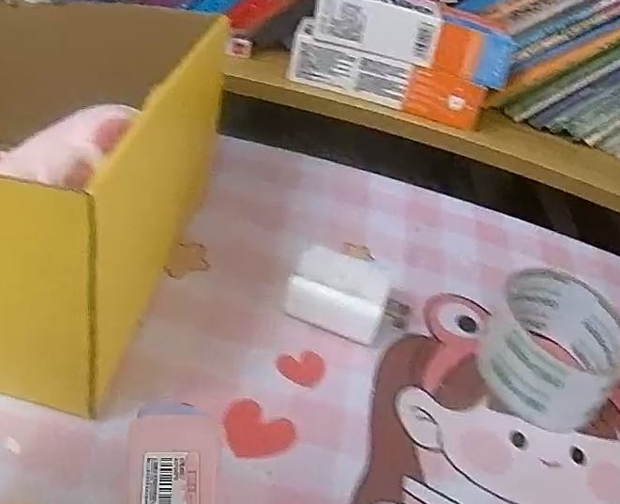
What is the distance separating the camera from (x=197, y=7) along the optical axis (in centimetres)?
55.2

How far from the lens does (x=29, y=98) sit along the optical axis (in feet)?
1.405

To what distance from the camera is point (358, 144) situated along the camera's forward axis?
605mm

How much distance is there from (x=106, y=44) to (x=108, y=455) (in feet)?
0.826

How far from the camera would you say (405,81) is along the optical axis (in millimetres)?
510

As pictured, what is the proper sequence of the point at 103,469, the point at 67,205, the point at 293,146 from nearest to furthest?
the point at 67,205, the point at 103,469, the point at 293,146

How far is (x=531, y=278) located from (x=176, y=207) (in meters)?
0.202

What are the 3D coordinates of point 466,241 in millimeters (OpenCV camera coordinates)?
(108, -9, 475)

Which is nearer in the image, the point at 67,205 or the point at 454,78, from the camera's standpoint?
the point at 67,205

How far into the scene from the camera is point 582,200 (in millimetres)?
707

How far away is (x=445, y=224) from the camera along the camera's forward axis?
48.4cm

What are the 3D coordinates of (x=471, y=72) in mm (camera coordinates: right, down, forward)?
(121, -133, 498)

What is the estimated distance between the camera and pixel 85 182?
1.106 feet

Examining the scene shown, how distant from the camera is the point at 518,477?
320 mm

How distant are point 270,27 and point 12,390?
1.233 feet

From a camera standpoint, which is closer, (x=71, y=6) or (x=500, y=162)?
(x=71, y=6)

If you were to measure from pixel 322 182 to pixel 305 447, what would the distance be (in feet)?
0.759

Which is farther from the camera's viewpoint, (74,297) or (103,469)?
(103,469)

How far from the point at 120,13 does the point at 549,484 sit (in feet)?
1.144

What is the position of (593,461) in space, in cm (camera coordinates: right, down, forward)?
(15.5, 10.2, 34.0)

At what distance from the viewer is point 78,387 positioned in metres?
0.277

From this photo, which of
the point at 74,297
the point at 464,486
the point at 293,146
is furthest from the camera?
the point at 293,146

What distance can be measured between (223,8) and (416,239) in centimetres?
25.0
